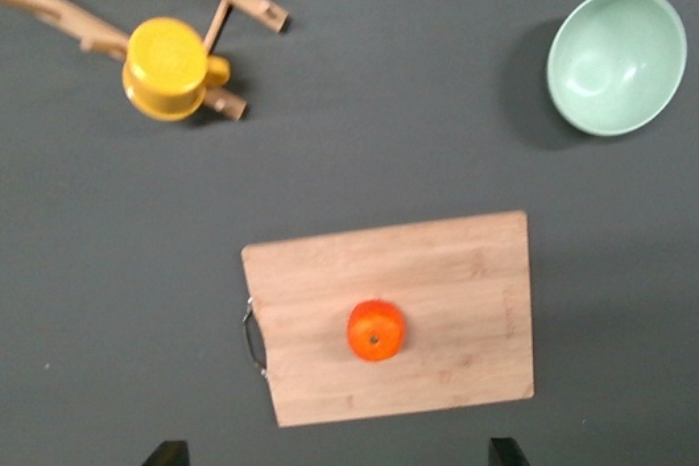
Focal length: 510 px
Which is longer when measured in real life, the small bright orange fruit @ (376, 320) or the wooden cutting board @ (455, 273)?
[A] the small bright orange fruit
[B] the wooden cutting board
B

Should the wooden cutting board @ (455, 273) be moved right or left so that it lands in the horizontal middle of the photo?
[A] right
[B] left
B

